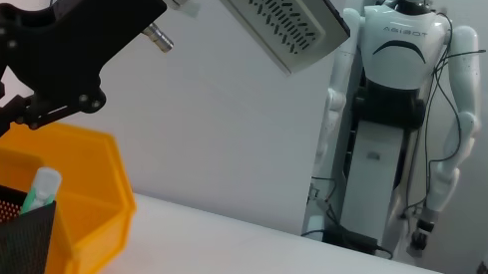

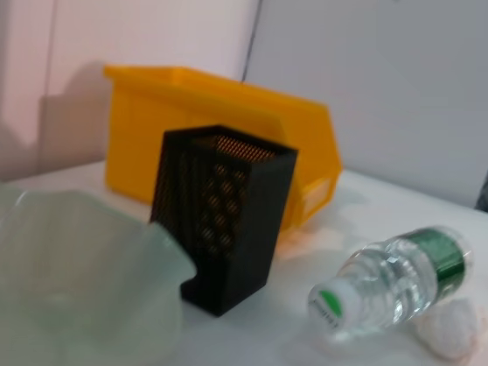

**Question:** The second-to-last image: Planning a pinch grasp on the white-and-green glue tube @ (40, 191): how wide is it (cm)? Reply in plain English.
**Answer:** 1.5 cm wide.

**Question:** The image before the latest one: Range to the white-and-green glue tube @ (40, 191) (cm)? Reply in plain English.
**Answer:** The camera is 35.5 cm from the white-and-green glue tube @ (40, 191).

